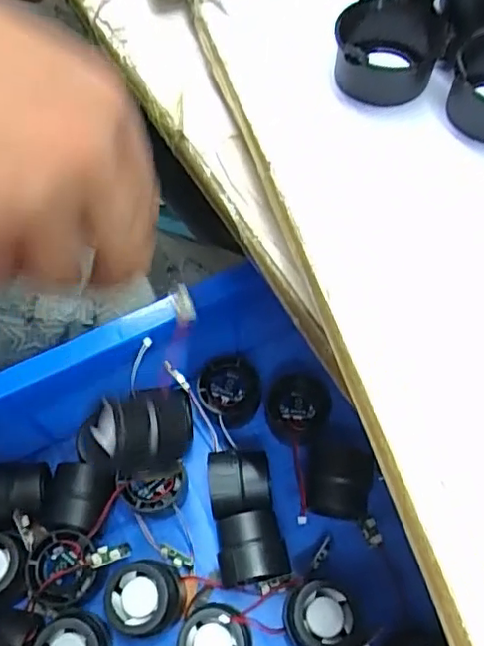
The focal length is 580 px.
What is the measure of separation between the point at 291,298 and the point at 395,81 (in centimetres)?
11.5

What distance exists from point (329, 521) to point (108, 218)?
13.92 inches

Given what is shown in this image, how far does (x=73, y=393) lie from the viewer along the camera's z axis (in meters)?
0.450

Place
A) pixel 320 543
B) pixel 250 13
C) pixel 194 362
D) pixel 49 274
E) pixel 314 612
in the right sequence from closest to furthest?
pixel 49 274 → pixel 250 13 → pixel 314 612 → pixel 320 543 → pixel 194 362

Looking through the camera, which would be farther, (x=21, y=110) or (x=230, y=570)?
(x=230, y=570)

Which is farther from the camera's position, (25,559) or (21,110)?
(25,559)

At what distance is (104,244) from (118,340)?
0.218 metres

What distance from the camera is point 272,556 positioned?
1.362ft

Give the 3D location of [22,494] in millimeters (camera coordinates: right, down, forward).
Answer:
(-176, 137, 456)

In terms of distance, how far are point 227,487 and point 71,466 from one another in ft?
0.407

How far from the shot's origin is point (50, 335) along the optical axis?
0.479 metres

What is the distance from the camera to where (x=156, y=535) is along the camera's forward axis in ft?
1.552

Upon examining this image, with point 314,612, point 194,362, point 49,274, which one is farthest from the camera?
point 194,362

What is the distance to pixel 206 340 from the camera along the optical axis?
48.9 centimetres

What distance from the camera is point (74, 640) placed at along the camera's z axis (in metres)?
0.404

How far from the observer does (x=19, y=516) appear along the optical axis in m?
0.432

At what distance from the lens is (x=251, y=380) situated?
19.21 inches

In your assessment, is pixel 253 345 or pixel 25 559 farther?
pixel 253 345

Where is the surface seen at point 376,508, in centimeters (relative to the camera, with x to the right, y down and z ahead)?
(11.0, 15.3, 47.4)

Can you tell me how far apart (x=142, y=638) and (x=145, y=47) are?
44.9cm

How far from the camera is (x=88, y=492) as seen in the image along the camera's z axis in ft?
1.426

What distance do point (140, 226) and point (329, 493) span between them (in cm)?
29.3

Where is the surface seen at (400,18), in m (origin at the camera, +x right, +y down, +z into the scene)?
(0.080, -0.154, 0.303)
